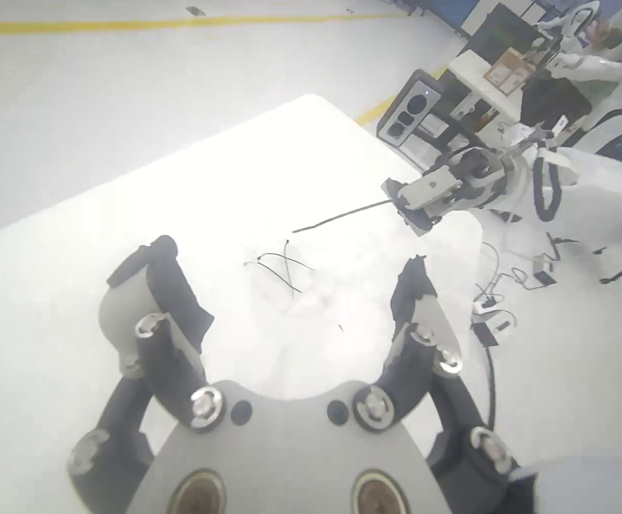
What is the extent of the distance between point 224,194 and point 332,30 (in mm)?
3569

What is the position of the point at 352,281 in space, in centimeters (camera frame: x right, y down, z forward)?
(6.9, 4.1, 38.4)

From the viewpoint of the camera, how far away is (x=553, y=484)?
0.311 metres

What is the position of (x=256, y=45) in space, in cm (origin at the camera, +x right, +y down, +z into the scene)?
(-49.3, -190.5, 193.9)

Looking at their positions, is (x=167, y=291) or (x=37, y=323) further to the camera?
(x=37, y=323)

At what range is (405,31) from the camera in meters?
3.702

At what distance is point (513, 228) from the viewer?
2.152m

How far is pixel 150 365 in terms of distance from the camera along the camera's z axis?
0.214 feet

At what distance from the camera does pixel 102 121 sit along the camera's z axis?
1060 millimetres

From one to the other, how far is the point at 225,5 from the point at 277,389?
323.1cm

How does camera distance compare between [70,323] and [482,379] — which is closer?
[70,323]

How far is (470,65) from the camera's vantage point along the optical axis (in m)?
1.666

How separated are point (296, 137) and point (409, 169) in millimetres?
328

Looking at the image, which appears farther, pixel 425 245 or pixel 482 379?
pixel 482 379

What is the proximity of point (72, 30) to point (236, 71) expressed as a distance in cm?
98.6

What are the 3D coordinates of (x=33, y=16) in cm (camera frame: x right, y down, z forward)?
(-164.0, -142.2, 117.1)

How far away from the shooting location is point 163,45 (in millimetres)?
1490

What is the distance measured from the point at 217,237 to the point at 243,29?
8.797 feet

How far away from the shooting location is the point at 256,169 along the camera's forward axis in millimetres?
417

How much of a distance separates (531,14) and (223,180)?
18.434 feet

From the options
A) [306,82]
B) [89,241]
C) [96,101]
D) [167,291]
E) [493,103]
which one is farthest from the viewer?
[306,82]

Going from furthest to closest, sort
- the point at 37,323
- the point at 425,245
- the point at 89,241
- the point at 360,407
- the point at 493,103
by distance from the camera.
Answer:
the point at 493,103
the point at 425,245
the point at 89,241
the point at 37,323
the point at 360,407

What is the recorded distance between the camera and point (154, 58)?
4.584 ft
